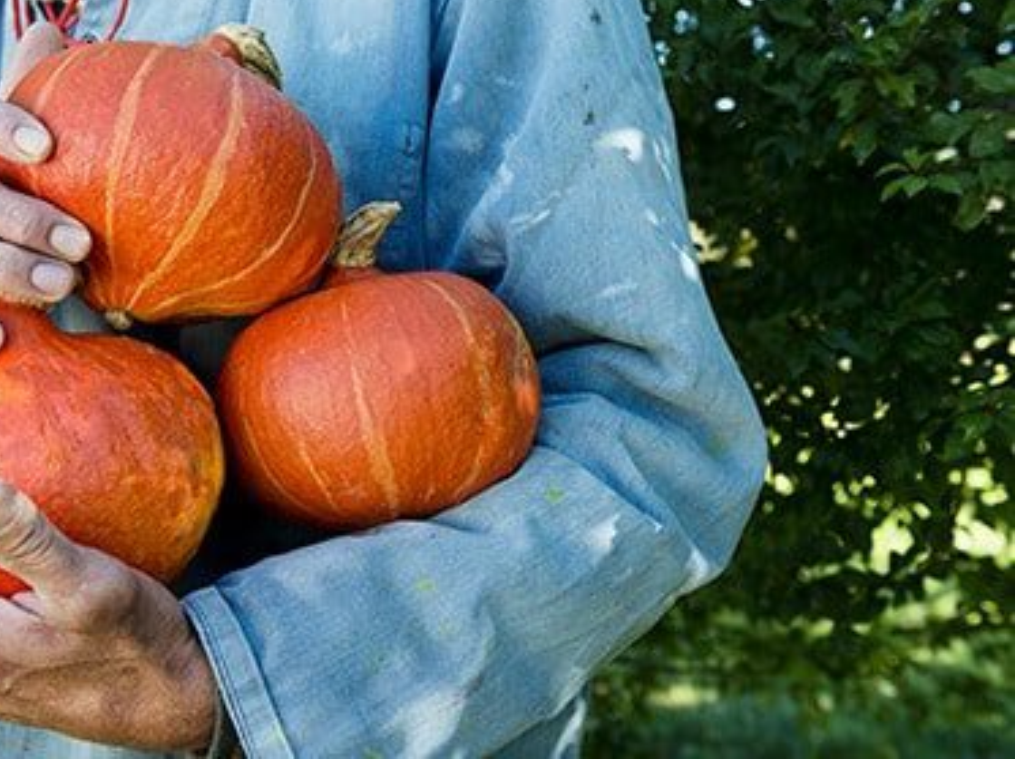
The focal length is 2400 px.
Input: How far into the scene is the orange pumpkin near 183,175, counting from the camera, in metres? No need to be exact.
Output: 0.99 metres.
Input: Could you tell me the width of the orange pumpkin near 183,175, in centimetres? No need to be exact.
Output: 14 centimetres.
